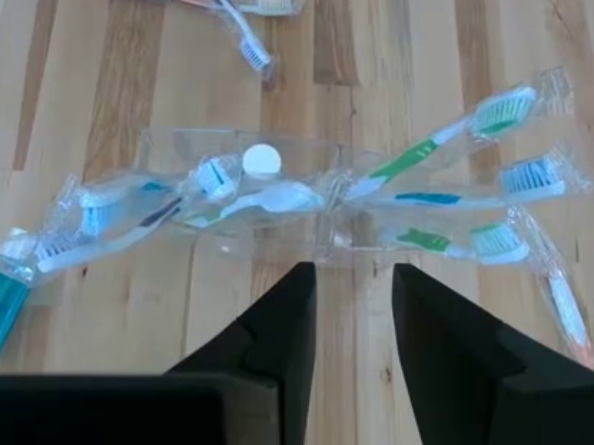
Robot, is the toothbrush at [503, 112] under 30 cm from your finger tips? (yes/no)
yes

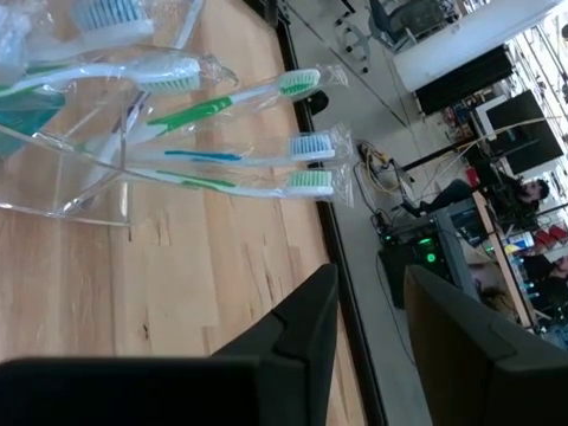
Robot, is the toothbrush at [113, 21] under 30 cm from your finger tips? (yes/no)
yes

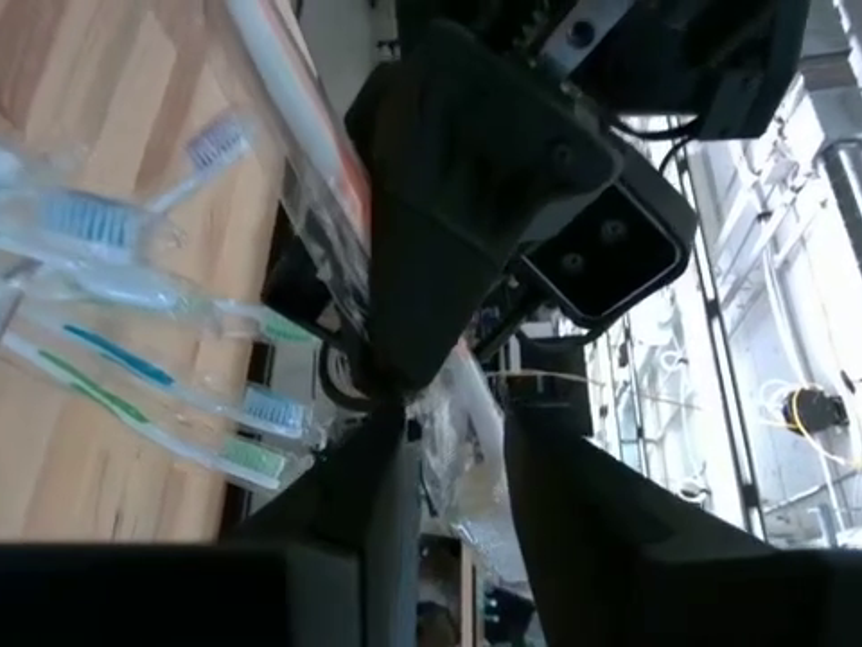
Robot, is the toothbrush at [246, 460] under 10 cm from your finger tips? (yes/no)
no

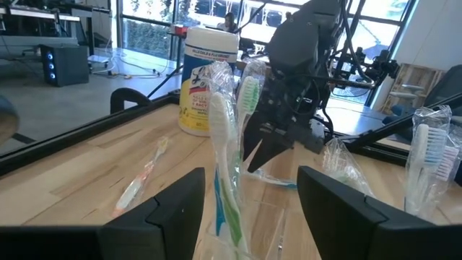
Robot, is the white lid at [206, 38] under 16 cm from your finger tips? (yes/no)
no

